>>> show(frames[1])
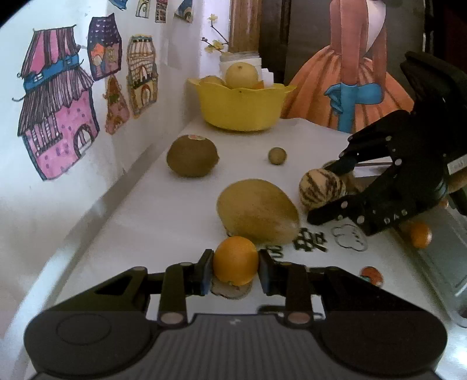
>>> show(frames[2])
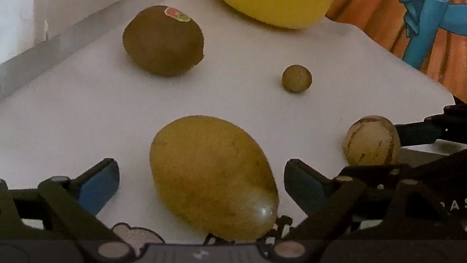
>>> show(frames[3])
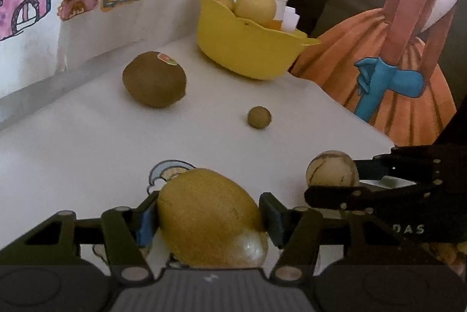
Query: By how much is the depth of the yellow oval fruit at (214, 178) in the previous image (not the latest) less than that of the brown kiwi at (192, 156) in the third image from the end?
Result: 5.0 in
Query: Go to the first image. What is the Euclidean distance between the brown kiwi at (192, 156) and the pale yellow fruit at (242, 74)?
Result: 6.7 in
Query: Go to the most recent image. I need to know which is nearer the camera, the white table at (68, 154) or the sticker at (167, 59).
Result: the white table
